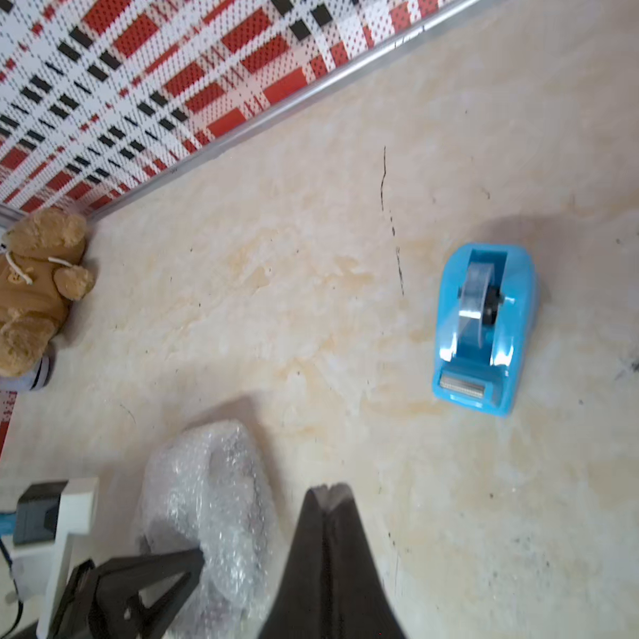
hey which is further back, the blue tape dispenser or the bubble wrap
the bubble wrap
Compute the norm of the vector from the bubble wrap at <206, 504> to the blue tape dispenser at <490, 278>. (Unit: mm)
268 millimeters
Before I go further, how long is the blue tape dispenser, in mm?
95 millimeters
